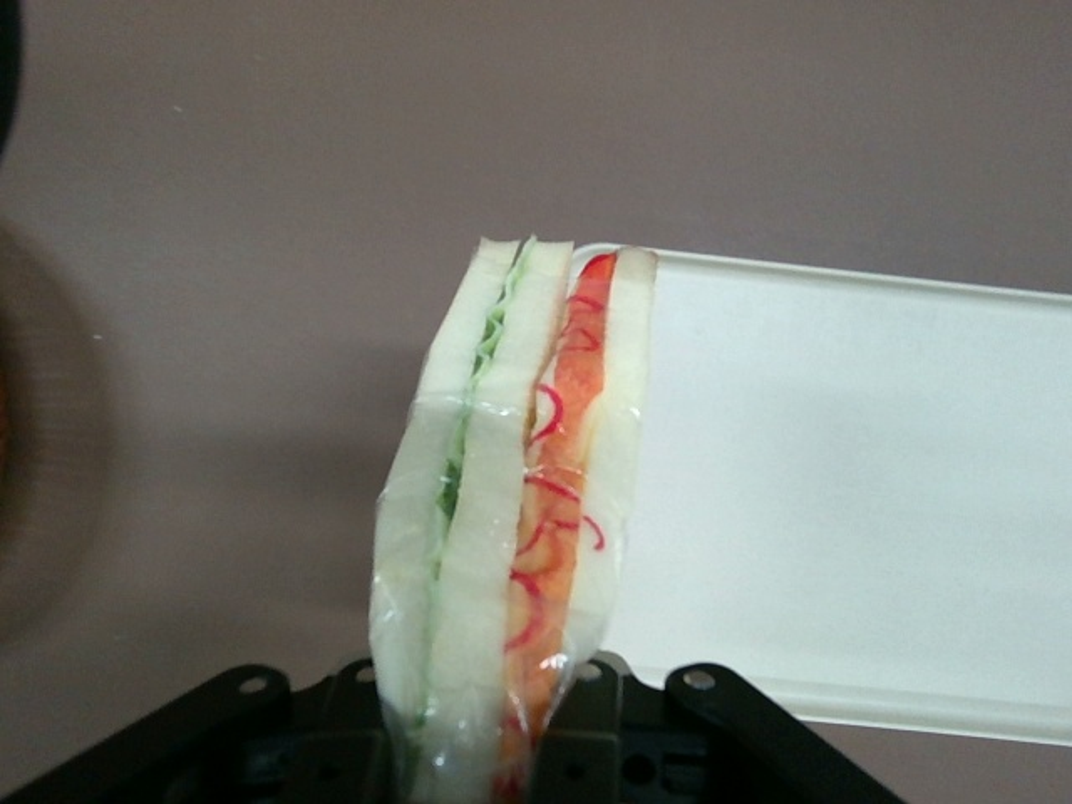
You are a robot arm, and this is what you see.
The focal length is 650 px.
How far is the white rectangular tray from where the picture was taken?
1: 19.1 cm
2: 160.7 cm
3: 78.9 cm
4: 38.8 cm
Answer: 4
